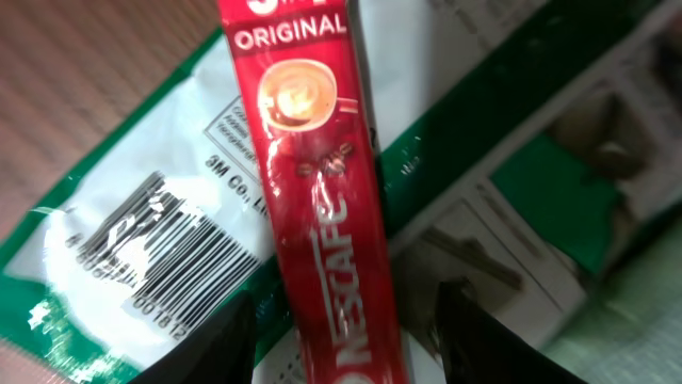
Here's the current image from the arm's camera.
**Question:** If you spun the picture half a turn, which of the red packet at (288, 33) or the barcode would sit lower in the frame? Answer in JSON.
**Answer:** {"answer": "the red packet"}

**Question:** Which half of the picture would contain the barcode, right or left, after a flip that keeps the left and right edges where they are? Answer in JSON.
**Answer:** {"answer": "left"}

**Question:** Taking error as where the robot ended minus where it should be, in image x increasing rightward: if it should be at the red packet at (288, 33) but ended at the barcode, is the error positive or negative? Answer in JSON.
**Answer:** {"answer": "negative"}

